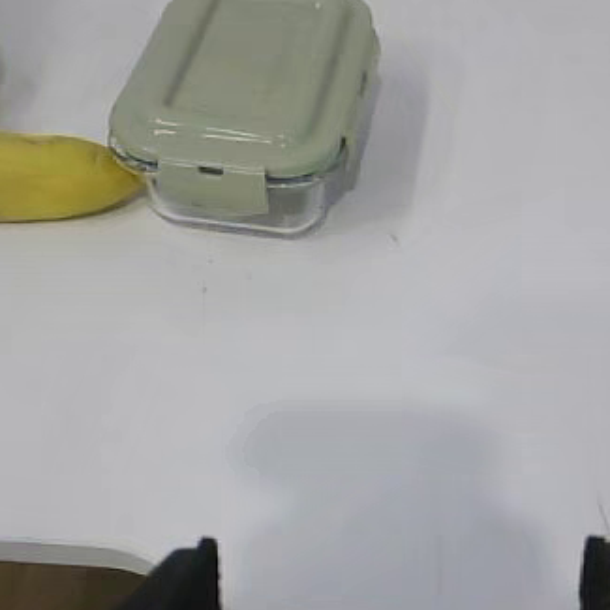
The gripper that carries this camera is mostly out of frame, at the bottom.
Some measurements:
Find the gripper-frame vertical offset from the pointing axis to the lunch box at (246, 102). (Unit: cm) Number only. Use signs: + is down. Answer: -2.9
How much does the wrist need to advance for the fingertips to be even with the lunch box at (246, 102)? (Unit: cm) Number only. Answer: 31.7
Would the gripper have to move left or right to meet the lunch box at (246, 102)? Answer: left
